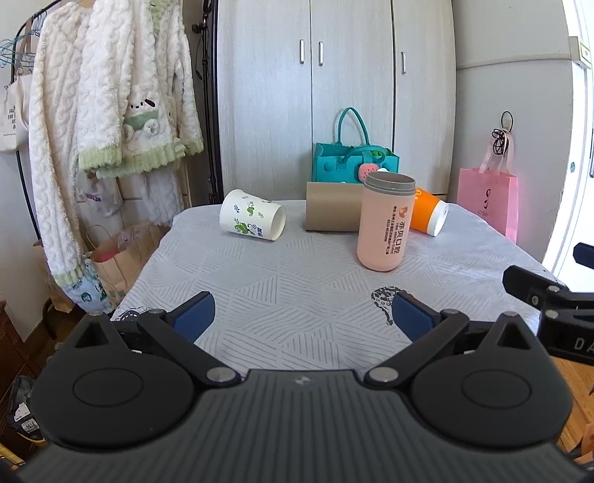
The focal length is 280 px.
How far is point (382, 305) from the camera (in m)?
0.270
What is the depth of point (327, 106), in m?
0.976
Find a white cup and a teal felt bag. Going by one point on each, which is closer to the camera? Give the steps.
White cup: at (250, 215), depth ≈ 38.3 cm
Teal felt bag: at (335, 163), depth ≈ 86.9 cm
Comparison: 38.3 < 86.9
Closer: white cup
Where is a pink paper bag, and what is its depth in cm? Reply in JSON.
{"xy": [487, 190], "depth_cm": 86.9}
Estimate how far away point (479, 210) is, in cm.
91.9
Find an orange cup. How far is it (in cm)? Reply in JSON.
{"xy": [430, 212], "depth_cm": 40.2}
